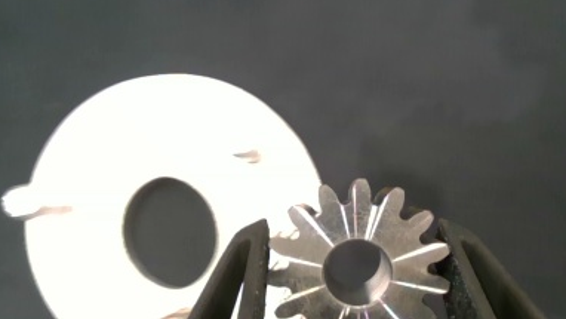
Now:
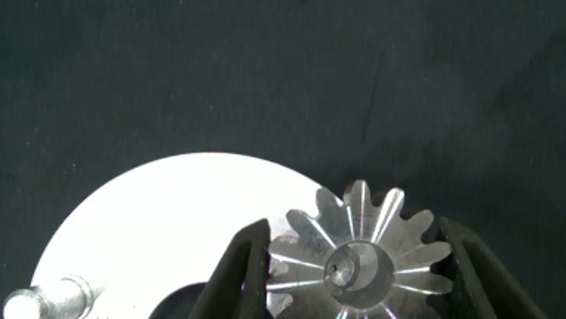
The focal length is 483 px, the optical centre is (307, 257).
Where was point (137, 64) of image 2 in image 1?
[90, 20]
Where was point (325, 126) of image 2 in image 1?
[233, 41]
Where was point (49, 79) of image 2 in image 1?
[31, 43]
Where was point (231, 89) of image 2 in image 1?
[160, 26]
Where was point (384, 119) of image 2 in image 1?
[276, 27]
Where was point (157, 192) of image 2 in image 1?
[115, 111]
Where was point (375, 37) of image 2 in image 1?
out of view
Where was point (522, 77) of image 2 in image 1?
out of view
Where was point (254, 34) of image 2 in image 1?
out of view
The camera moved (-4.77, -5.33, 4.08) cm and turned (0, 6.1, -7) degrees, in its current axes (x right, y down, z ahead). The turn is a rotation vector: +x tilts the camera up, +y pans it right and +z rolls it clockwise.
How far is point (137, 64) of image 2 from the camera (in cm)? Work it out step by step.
Same point in image 1: (90, 20)
Lens distortion: small
Corrected for the turn = (90, 20) rotated by (0, -6.1, 7) degrees = (58, -22)
Parallax in y = -22 - 64 = -86 px
Pixels from centre = -22 - 257 = -279 px
Depth = (focal length × move down - pixels from centre × move ahead) / parallax = (483 × (-5.33) - (-279) × 4.08) / (-86) = (-2574.39 - (-1138.32)) / (-86) = -1436.07 / (-86) = 16.7 cm
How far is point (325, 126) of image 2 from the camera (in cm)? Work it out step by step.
Same point in image 1: (233, 41)
Lens distortion: small
Corrected for the turn = (233, 41) rotated by (0, -6.1, 7) degrees = (207, 26)
Parallax in x = 207 - 325 = -118 px
Pixels from centre = 207 - 307 = -100 px
Depth = (focal length × move right - pixels from centre × move ahead) / parallax = (483 × (-4.77) - (-100) × 4.08) / (-118) = (-2303.91 - (-408)) / (-118) = -1895.91 / (-118) = 16.1 cm
